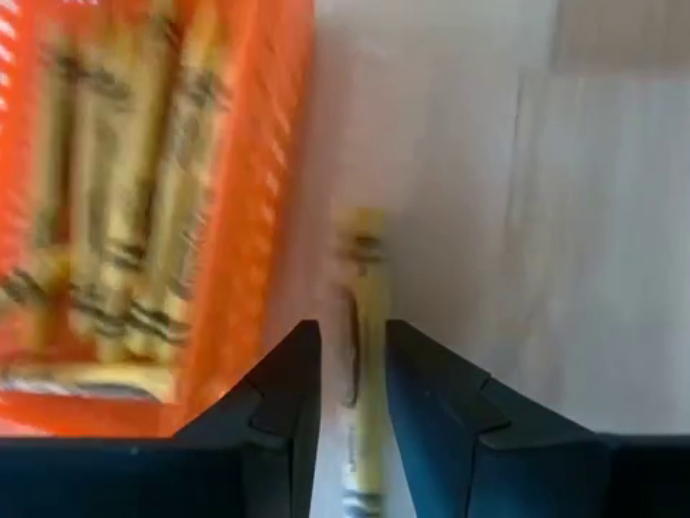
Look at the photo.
Q: Tell me how far into the scene the spot at pixel (459, 248) sits, measured from the camera. A rough figure will do. Answer in a sentence.
A: From the viewpoint of this photo, the spot at pixel (459, 248) is 0.11 m away.
Q: the spot at pixel (315, 78) or the spot at pixel (423, 422) nearer to camera
Answer in a sentence.
A: For the spot at pixel (315, 78) versus the spot at pixel (423, 422), closer to the camera is the spot at pixel (423, 422).
Q: Could you check if the spot at pixel (381, 76) is closer to the camera than 0.08 m? True or false?
A: False
Q: How far from the camera would you say the spot at pixel (407, 94) is? A rough figure will do. Answer in a sentence.
A: The distance from the camera to the spot at pixel (407, 94) is 0.11 m.
Q: What depth does the camera see the spot at pixel (72, 242) at? A rough figure will do. Answer in a sentence.
A: In this image, the depth of the spot at pixel (72, 242) is roughly 0.12 m.
Q: Give an estimate of the distance between the spot at pixel (344, 143) and the spot at pixel (381, 76). A rough figure will do. Answer in a sentence.
A: Measured point to point, the spot at pixel (344, 143) and the spot at pixel (381, 76) are 0.02 m apart.
Q: The spot at pixel (344, 143) is how far from the camera? A rough figure will do. Answer in a sentence.
A: The range from the camera to the spot at pixel (344, 143) is 0.12 m.
Q: The spot at pixel (459, 248) from the spot at pixel (407, 94), distance? A rough figure will do. Answer in a sentence.
A: The spot at pixel (459, 248) and the spot at pixel (407, 94) are 0.04 m apart.
